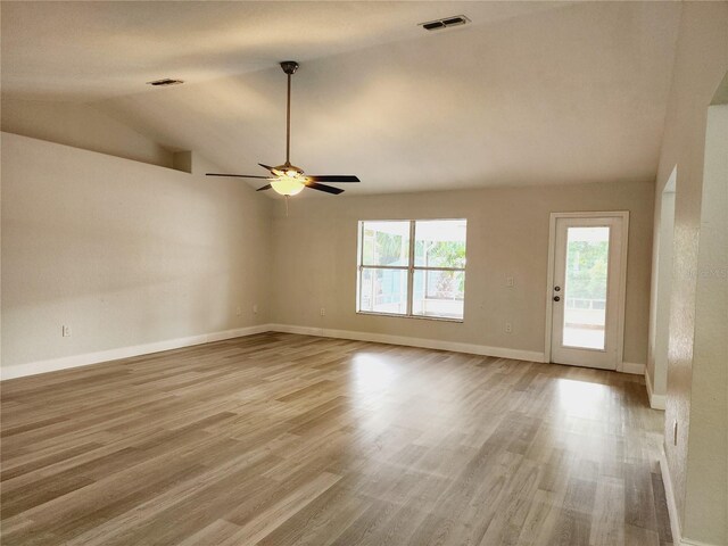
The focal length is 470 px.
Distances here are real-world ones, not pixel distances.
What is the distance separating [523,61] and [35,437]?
4.90 metres

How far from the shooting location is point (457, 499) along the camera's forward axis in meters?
2.69

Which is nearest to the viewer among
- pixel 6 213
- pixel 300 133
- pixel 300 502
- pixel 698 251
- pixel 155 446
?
pixel 698 251

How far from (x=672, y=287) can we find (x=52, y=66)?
5148 millimetres

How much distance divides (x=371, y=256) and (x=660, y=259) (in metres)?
4.46

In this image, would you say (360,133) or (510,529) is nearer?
(510,529)

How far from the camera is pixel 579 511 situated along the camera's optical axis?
2.60 metres

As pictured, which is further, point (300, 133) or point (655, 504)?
point (300, 133)

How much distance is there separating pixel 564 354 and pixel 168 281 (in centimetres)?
562

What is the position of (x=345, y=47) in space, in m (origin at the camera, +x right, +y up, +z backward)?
(-0.16, 1.94, -4.05)

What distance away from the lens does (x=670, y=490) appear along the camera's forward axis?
2.67m

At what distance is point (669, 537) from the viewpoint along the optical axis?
7.81 feet

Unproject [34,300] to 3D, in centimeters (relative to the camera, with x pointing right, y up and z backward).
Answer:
(-367, -31, -525)

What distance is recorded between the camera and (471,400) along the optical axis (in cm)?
461

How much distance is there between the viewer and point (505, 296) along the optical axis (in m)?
6.65

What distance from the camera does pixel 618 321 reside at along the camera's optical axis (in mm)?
5953

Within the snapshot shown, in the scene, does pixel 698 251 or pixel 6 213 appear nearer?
pixel 698 251

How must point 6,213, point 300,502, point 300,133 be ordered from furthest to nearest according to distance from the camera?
point 300,133 → point 6,213 → point 300,502

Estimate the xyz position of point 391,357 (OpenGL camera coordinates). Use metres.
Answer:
(0.39, -1.18, -6.55)

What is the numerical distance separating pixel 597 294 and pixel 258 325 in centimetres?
549

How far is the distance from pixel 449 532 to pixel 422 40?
11.9ft

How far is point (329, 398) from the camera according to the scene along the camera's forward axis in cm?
457

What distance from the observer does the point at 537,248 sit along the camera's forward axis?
6422 mm
